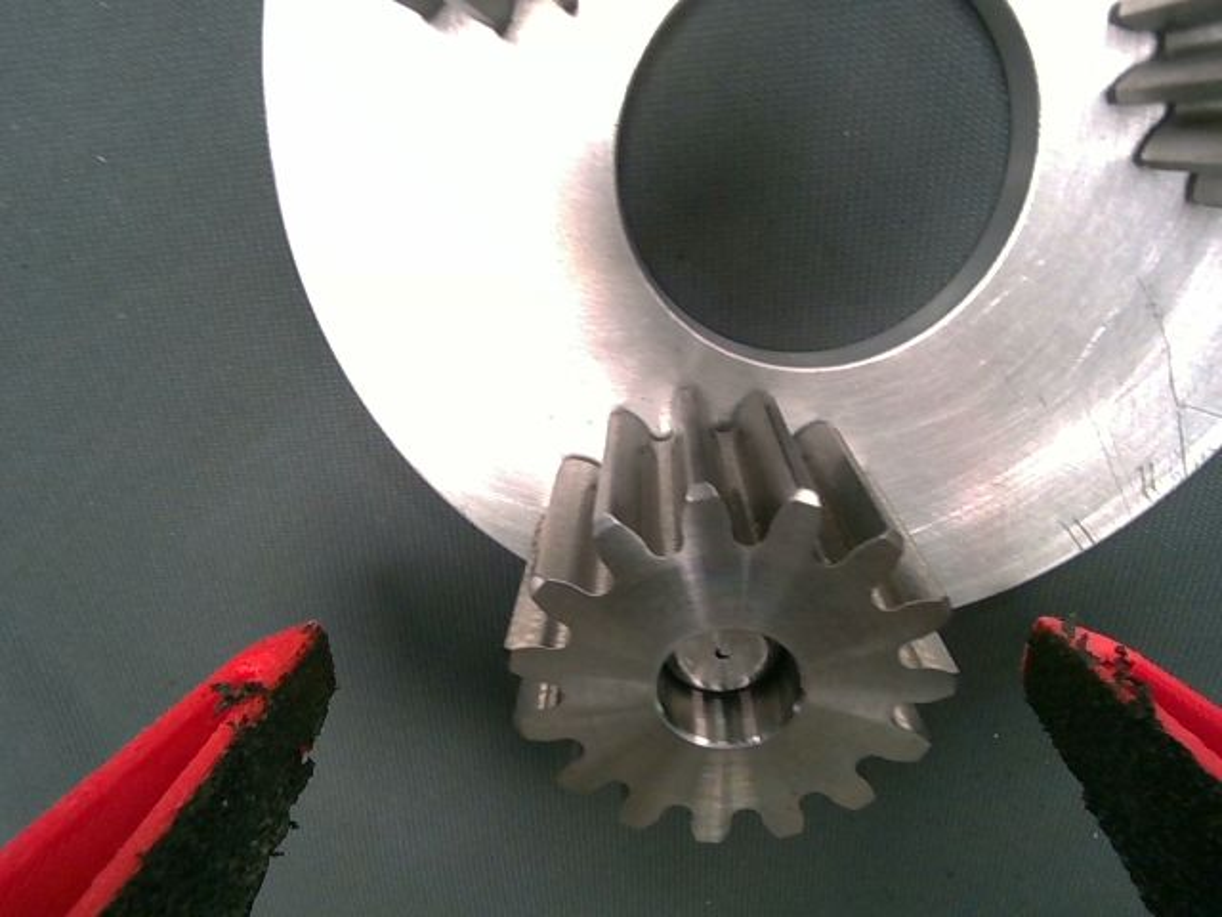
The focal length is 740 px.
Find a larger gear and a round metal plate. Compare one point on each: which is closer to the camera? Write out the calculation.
Larger gear: at (728, 616), depth ≈ 7.8 cm
Round metal plate: at (1033, 411), depth ≈ 9.9 cm
Comparison: 7.8 < 9.9
Answer: larger gear
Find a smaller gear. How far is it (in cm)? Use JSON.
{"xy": [1180, 77], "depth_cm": 7.8}
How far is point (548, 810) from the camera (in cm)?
14.2
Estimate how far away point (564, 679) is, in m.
0.084
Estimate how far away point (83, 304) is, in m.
0.107
